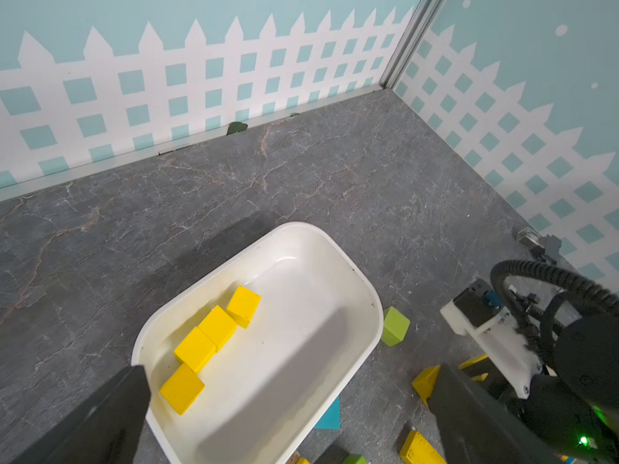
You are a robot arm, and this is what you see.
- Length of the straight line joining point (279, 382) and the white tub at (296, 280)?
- 11.7 cm
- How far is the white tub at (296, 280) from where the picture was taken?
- 40.2 cm
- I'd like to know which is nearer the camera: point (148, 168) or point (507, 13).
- point (148, 168)
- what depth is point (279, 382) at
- 33.7 cm
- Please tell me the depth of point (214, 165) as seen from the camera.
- 45.3 cm
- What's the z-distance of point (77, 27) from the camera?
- 29.1 cm
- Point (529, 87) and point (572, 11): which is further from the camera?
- point (529, 87)
